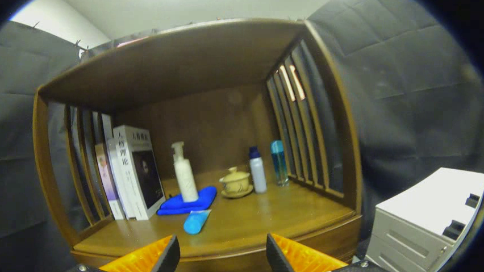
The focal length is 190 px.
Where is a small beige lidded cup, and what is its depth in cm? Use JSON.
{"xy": [236, 181], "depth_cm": 45.5}
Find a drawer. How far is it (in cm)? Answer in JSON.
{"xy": [221, 271], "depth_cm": 22.4}
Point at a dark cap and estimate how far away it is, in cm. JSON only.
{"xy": [254, 153], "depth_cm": 46.4}
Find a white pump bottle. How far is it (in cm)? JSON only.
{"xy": [185, 174], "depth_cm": 47.0}
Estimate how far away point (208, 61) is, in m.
0.345
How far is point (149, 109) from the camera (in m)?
0.567
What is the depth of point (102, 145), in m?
0.415
